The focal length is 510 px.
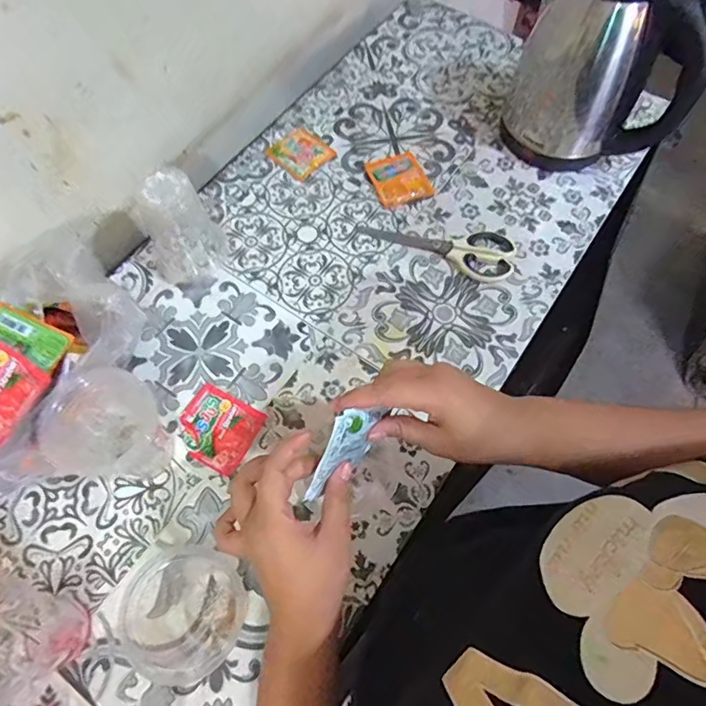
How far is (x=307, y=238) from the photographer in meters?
0.638

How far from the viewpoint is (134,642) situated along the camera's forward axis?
1.469ft

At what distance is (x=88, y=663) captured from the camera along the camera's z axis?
44.5cm

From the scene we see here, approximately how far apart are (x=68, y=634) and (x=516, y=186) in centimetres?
71.1

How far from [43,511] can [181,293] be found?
0.270m

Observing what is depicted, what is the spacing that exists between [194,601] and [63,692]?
126mm

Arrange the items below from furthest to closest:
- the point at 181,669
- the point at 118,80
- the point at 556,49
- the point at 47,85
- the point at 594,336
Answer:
the point at 594,336 > the point at 556,49 > the point at 118,80 > the point at 47,85 > the point at 181,669

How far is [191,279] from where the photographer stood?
610 mm

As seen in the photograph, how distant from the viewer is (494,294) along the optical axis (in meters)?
0.611

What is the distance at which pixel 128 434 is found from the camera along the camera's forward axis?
1.660ft

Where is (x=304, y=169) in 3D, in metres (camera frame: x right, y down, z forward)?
(-0.065, -0.245, 0.674)

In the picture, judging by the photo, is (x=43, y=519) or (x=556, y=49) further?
(x=556, y=49)

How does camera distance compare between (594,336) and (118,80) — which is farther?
(594,336)

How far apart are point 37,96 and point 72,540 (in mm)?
423

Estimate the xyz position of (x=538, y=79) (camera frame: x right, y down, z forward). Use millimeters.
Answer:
(236, -348, 643)

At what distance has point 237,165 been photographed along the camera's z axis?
688 mm

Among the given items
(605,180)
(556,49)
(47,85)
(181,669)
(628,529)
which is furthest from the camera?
(605,180)

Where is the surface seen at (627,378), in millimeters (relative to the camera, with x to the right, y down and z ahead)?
(789, 73, 1454)

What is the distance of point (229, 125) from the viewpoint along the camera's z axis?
0.707 m

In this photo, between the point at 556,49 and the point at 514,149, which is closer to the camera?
the point at 556,49

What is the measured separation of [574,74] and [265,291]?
17.88 inches

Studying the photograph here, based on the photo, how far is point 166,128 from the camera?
62.7 centimetres

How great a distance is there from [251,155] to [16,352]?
0.405 meters
